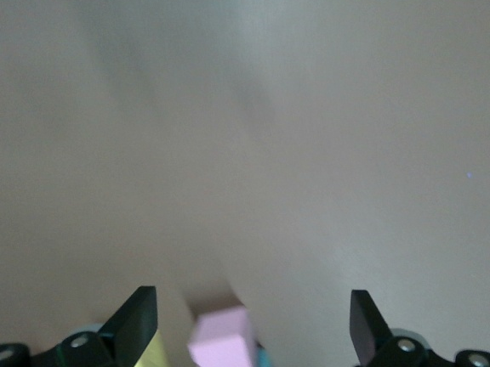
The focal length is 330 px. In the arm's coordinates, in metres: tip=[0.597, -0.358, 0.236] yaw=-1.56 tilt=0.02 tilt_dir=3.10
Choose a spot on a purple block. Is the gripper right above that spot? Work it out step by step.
Purple block: pixel (222, 344)
Spot straight below the gripper: (266, 211)
Offset right in the image ≈ -0.049 m
Offset up in the image ≈ -0.132 m
Image right, in the arm's axes = (cos(yaw), sin(yaw)) = (cos(-1.56), sin(-1.56)) = (0.011, -1.000)
Image up, in the arm's axes = (-sin(yaw), cos(yaw)) = (1.000, 0.011)
Move = offset right × image right + offset up × image up = -0.049 × (0.011, -1.000) + (-0.132) × (1.000, 0.011) = (-0.133, 0.048) m
Target = tip + move = (0.597, -0.358) + (-0.133, 0.048) = (0.464, -0.310) m
Distance to move = √((-0.133)² + 0.048²) = 0.141 m
Lined up (within 0.02 m)? 0.141 ≥ 0.02, so no
